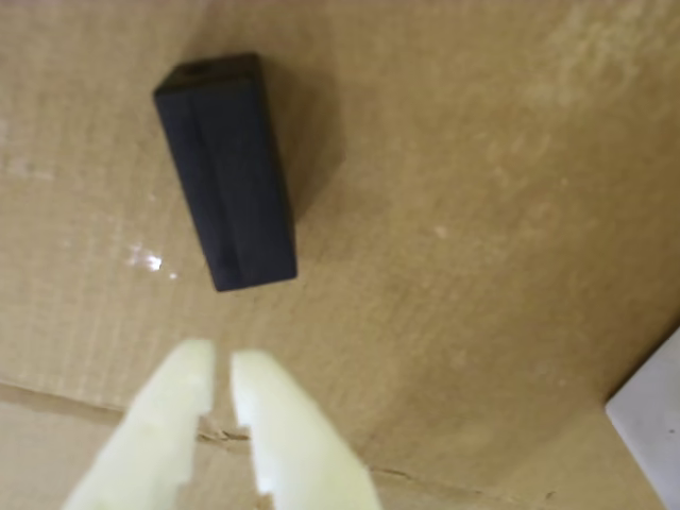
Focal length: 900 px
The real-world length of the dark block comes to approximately 3.6 centimetres.
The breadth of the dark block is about 1.5 centimetres.
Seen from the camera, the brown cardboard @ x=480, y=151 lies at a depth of 15.8 centimetres.
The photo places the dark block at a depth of 12.5 centimetres.
